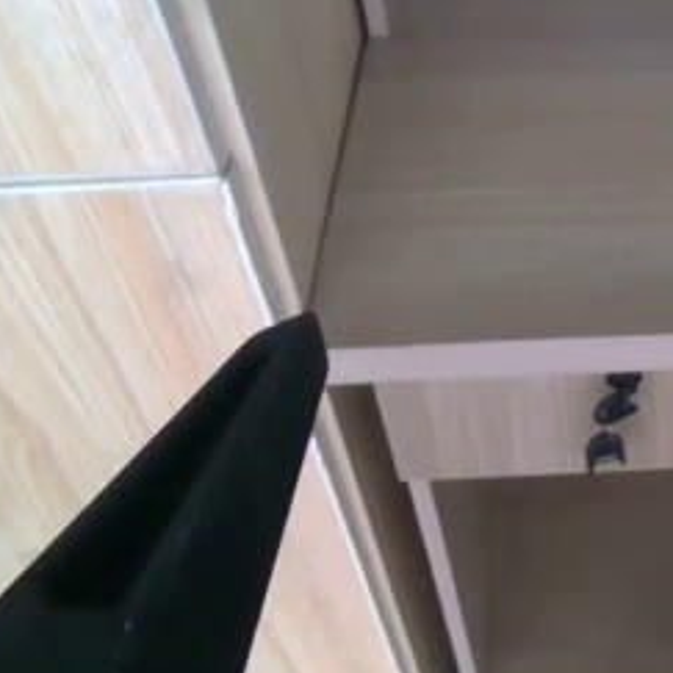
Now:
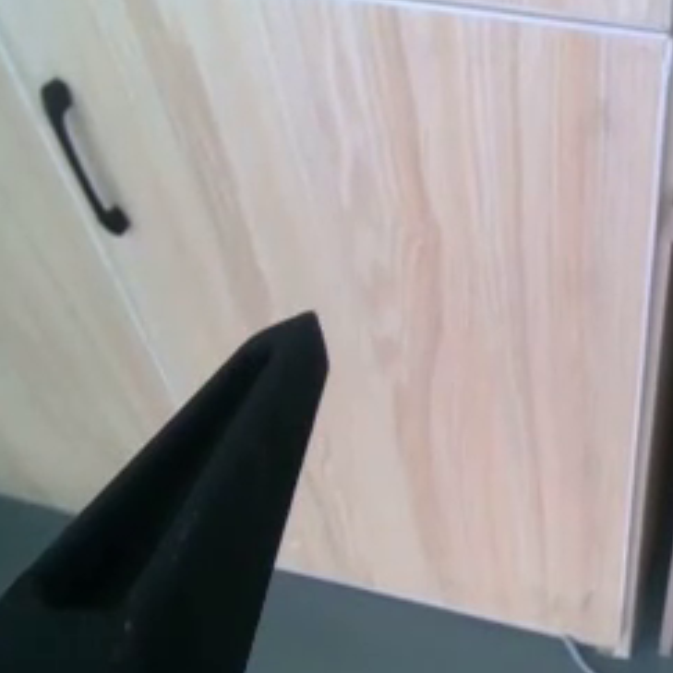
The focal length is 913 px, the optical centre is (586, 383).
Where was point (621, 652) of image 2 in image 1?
out of view
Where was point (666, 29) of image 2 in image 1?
[213, 170]
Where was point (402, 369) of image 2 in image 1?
hidden
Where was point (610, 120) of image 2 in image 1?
[190, 278]
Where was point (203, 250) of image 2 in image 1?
out of view
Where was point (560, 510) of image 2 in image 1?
[312, 660]
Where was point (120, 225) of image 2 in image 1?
out of view
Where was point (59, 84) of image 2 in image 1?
out of view
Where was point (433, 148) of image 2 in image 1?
out of view
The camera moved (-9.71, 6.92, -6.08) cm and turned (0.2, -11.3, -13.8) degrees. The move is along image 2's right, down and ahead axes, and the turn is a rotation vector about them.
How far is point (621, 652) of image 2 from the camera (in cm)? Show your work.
Match in image 1: out of view, so can't triangulate
Depth by eye ≈ 105.5 cm
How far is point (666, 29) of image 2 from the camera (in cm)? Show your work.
Match in image 1: (213, 170)
Lens distortion: small
Without the rotation = (213, 170) rotated by (-0.2, 11.3, 13.8) degrees = (465, 127)
Shift in x = 465 − 666 = -201 px
Pixels from centre = 465 − 586 = -121 px
Depth = (focal length × move right − pixels from centre × move ahead) ÷ shift = (913 × (-9.71) − (-121) × (-6.08)) ÷ (-201) = (-8865.23 − 735.68) ÷ (-201) = -9600.91 ÷ (-201) = 47.8 cm
